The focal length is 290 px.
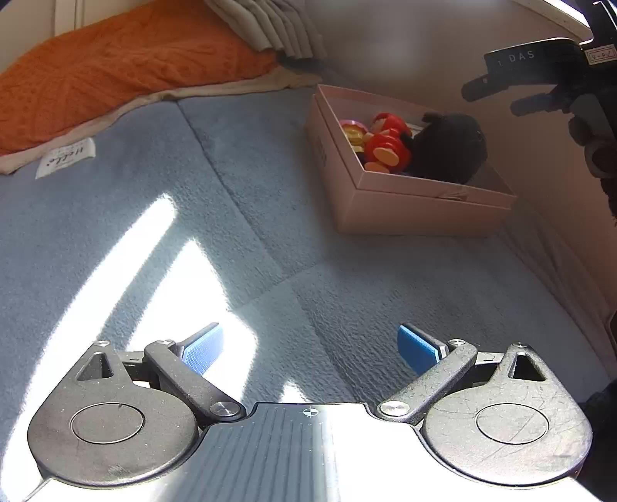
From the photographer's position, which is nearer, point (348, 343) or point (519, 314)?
point (348, 343)

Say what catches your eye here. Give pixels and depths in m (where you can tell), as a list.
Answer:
- white label (66, 158)
- black plush (447, 149)
- pink box (405, 205): 0.232 m
- red doll (386, 145): 0.274 m

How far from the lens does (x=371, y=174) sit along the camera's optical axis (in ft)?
0.675

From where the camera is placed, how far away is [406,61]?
41.3 centimetres

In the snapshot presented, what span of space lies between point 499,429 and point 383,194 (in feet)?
0.643

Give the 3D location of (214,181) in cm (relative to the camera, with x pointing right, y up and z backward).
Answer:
(-8.9, 6.9, -25.7)

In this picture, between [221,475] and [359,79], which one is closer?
[221,475]

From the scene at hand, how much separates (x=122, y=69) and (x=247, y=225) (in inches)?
13.97

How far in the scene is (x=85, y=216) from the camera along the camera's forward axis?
7.92 inches

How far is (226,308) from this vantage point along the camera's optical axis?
7.15 inches

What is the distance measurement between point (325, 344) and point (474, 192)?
19.4 cm

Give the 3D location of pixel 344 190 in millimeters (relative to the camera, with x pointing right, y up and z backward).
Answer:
(30, 53, -232)

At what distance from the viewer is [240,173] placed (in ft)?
0.890

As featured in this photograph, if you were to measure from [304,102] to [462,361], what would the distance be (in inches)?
17.89

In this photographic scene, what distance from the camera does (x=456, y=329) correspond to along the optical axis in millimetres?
204

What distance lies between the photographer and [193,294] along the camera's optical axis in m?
0.182

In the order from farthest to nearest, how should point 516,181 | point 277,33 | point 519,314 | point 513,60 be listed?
1. point 277,33
2. point 516,181
3. point 519,314
4. point 513,60

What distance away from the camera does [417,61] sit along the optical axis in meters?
0.397
